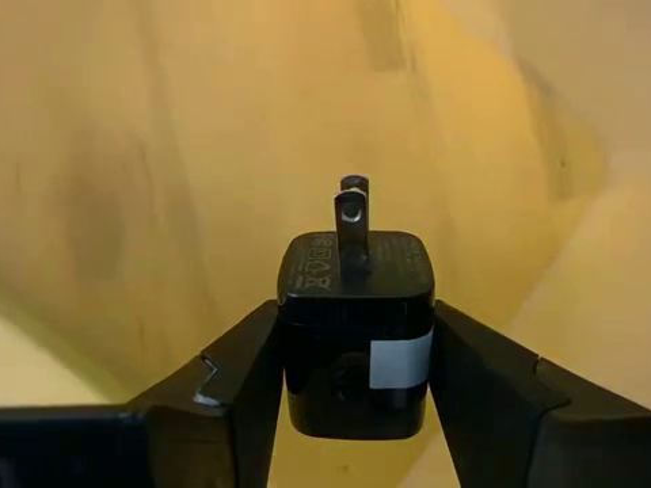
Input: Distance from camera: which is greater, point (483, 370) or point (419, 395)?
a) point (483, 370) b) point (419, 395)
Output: b
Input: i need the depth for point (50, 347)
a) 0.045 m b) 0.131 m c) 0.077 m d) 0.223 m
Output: b
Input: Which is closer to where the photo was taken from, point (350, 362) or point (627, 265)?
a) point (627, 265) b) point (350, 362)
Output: b
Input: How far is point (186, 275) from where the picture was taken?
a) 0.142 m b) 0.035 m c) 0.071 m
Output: a
